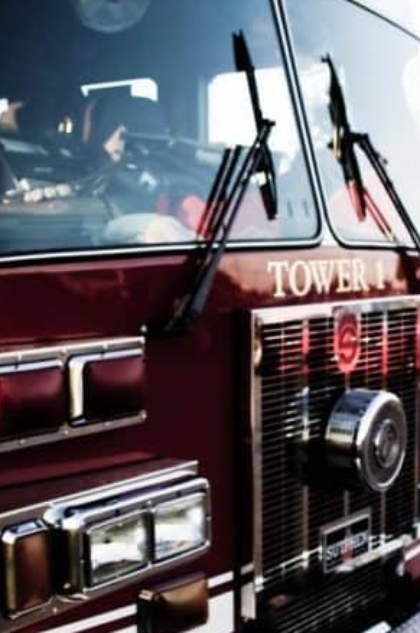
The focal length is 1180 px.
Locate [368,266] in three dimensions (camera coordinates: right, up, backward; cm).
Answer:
(41, 13, -307)

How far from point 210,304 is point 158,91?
1.86 ft

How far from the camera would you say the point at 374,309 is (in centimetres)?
294

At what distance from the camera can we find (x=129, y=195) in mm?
2501

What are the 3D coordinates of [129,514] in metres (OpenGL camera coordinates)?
(-0.14, -0.35, -2.07)

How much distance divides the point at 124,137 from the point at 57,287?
0.59 meters

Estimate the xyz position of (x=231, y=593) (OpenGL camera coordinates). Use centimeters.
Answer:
(5, -62, -259)

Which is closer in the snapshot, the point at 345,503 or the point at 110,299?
the point at 110,299

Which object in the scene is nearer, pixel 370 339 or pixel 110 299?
pixel 110 299

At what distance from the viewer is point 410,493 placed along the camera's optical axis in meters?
3.21

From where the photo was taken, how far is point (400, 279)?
3.22 meters

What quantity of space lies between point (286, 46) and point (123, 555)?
4.80 ft

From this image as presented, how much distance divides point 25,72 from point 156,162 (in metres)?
0.39

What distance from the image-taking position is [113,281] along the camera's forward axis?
2.25 m

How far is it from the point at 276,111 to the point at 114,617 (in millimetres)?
1286

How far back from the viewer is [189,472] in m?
2.25

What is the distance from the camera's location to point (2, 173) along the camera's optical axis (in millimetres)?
2244

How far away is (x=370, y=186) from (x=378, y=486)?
871 mm

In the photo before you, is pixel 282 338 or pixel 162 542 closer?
pixel 162 542

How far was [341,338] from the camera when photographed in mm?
2821

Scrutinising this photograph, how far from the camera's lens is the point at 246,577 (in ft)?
8.58
